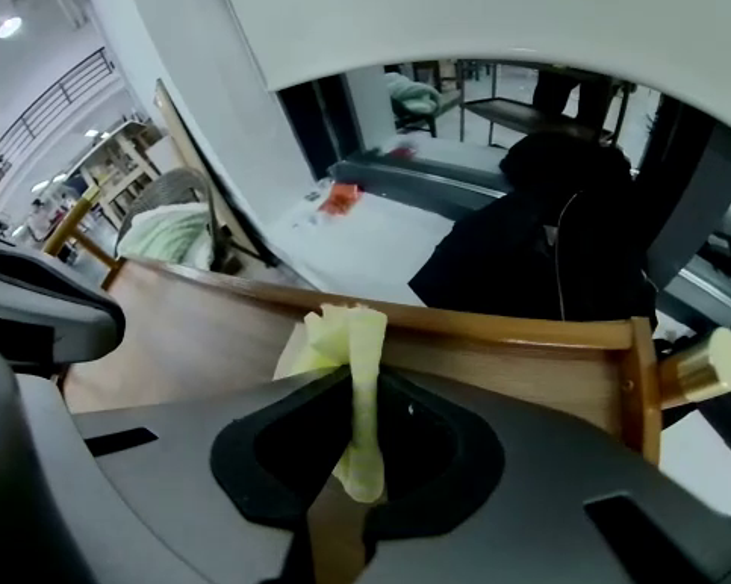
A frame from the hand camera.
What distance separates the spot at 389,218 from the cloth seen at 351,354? about 21.0 in
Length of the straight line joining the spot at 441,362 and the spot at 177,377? about 7.6 in
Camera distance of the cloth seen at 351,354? about 4.1 in
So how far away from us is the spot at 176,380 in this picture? about 5.9 in
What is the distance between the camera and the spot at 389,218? about 23.0 in
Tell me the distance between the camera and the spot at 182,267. about 7.6 in
